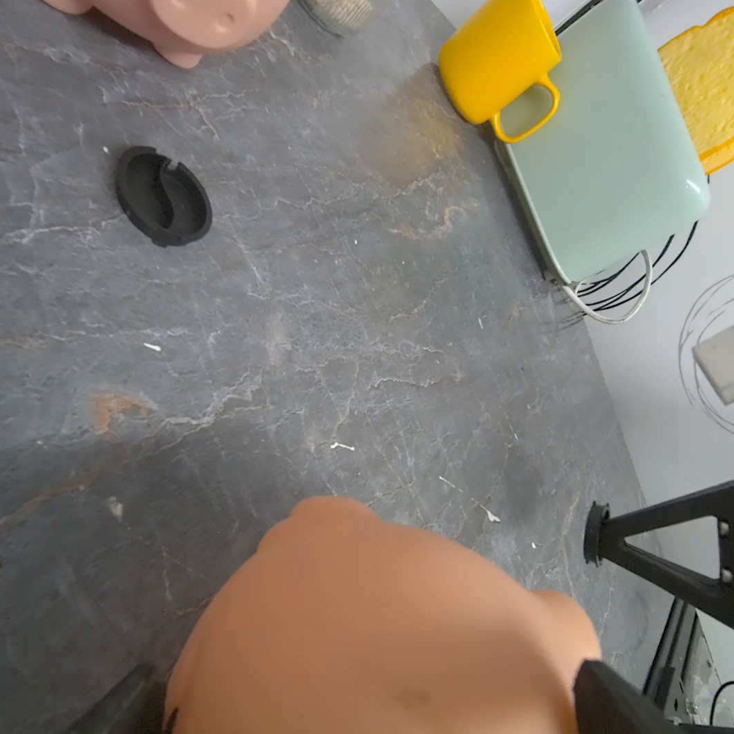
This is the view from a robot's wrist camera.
Where is the pale pink piggy bank near (193, 23) relative to my fingertips, in my own frame, in inches? Answer in JSON. Positive means right and up and forward. Answer: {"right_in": -2, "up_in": 5, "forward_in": 5}
